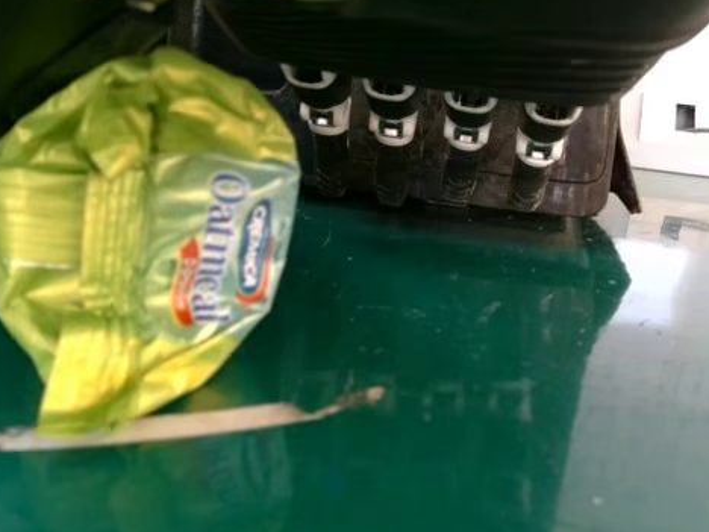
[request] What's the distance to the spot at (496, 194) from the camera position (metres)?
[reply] 0.20 m
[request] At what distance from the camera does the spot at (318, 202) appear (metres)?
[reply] 0.25 m
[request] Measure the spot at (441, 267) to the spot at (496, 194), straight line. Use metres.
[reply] 0.04 m
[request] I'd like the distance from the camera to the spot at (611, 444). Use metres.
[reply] 0.08 m
